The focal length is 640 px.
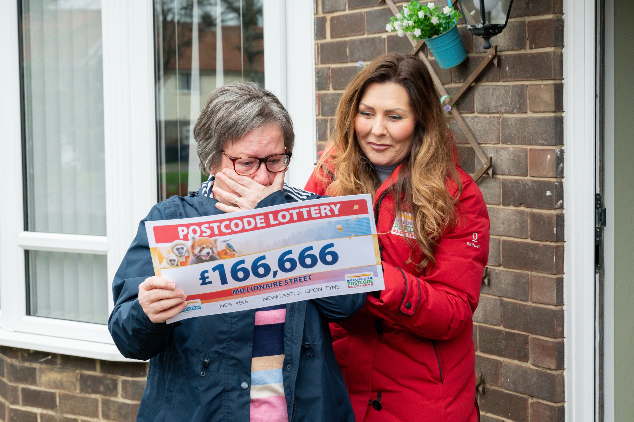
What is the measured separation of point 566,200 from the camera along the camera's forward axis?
249cm

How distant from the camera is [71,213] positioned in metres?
3.66

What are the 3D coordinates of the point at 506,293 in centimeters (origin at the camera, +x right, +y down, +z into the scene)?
(80, 35, 268)

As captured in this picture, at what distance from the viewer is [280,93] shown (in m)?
3.42

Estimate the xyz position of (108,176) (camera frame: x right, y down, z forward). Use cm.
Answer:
(-112, -18, 343)

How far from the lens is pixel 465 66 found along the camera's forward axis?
2.74 meters

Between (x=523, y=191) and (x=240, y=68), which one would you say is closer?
(x=523, y=191)

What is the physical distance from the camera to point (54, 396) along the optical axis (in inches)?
141

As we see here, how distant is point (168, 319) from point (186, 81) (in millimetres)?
2344

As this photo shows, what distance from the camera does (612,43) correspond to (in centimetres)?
251

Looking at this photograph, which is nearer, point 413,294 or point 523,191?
point 413,294

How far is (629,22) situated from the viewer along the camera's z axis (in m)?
2.58

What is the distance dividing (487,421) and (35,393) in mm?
2496

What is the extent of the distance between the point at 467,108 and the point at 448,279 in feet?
3.87

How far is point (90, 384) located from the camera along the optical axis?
349 cm

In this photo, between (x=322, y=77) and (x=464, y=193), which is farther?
(x=322, y=77)

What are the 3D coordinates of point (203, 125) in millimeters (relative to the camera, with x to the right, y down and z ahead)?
(-290, -217, 1628)

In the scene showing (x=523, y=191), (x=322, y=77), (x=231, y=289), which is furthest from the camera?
(x=322, y=77)

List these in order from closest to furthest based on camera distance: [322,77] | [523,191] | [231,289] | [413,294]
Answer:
1. [231,289]
2. [413,294]
3. [523,191]
4. [322,77]

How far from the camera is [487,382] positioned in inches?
110

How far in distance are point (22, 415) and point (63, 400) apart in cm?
33

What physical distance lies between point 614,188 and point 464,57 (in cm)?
82

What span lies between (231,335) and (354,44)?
203cm
